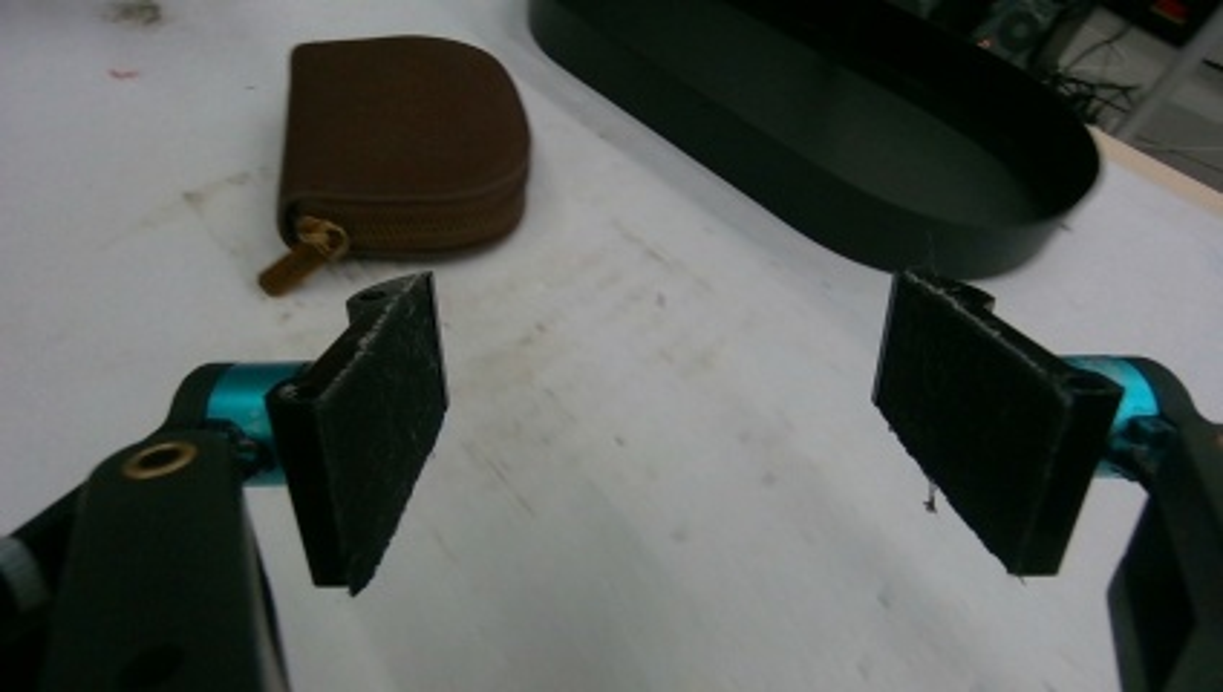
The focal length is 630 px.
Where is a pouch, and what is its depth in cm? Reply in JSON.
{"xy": [396, 136], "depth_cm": 21.4}
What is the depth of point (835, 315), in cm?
22.6
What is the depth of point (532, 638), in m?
0.15
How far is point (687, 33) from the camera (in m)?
0.35
